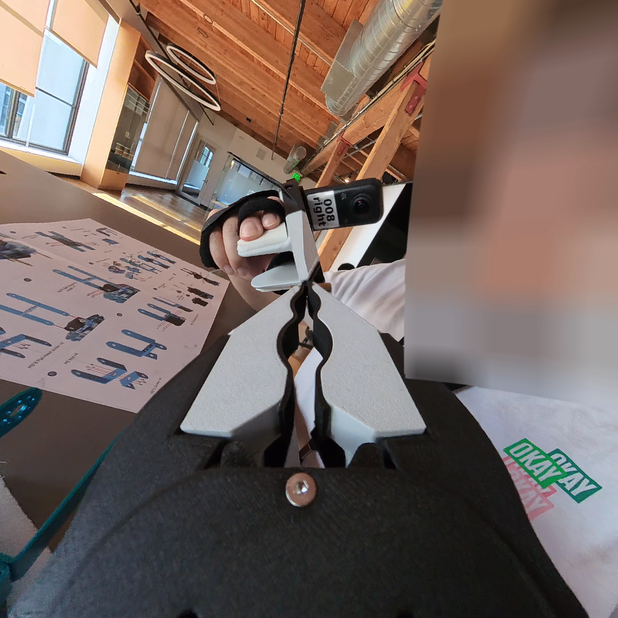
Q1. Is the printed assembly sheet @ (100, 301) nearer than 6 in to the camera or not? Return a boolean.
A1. False

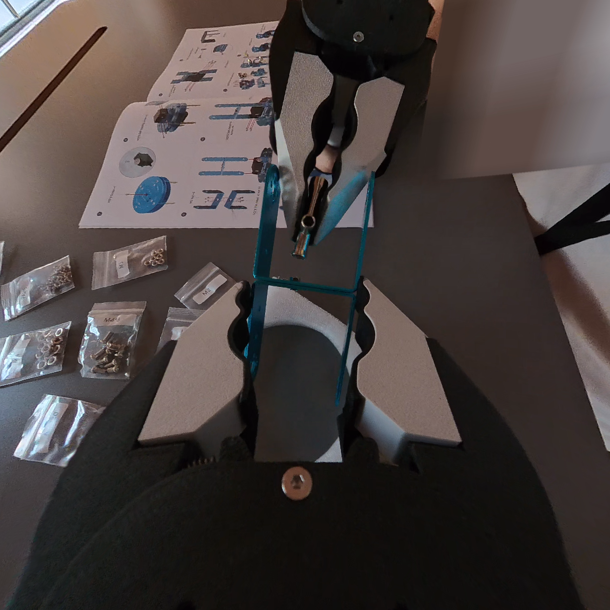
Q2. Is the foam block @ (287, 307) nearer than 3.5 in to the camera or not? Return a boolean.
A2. False

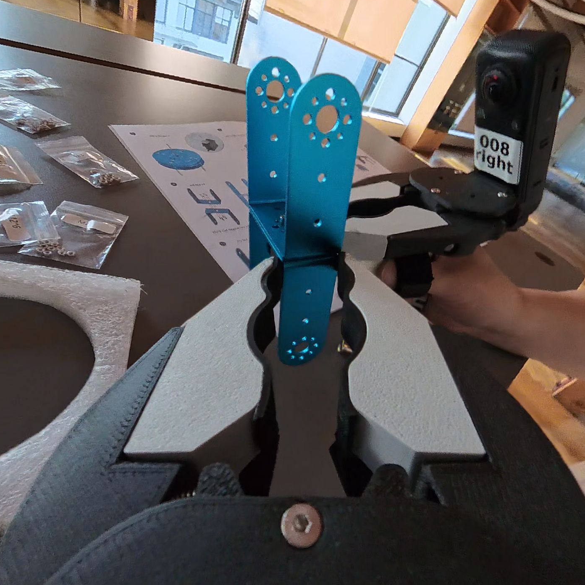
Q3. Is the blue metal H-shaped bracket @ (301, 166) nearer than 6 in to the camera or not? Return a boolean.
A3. True

